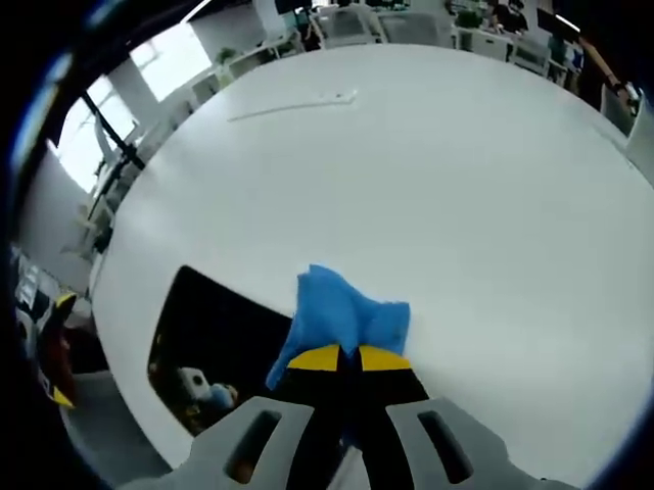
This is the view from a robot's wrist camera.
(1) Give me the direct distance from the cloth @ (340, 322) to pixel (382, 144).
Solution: Between the cloth @ (340, 322) and pixel (382, 144), the distance is 193mm.
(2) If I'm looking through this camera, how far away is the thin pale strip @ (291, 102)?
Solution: The thin pale strip @ (291, 102) has a depth from the camera of 330mm.
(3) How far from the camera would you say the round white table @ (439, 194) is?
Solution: From the lens, the round white table @ (439, 194) is about 171mm away.
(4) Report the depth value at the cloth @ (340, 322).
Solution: The range from the camera to the cloth @ (340, 322) is 111mm.
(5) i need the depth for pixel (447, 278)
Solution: Looking through the camera, pixel (447, 278) is about 139mm away.
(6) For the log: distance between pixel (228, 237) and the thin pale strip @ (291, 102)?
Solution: From pixel (228, 237) to the thin pale strip @ (291, 102) it is 295mm.
